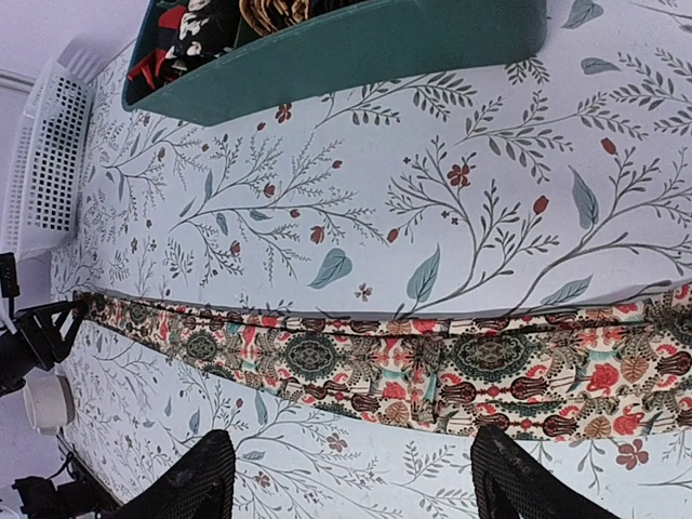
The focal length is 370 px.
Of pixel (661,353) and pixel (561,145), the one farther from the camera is pixel (561,145).
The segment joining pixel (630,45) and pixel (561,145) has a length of 8.0 centimeters.
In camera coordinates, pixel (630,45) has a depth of 14.0 centimeters.
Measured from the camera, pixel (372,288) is 21.6 centimeters away.
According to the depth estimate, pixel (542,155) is 17.0 centimeters from the camera.
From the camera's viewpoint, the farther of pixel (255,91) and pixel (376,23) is pixel (255,91).
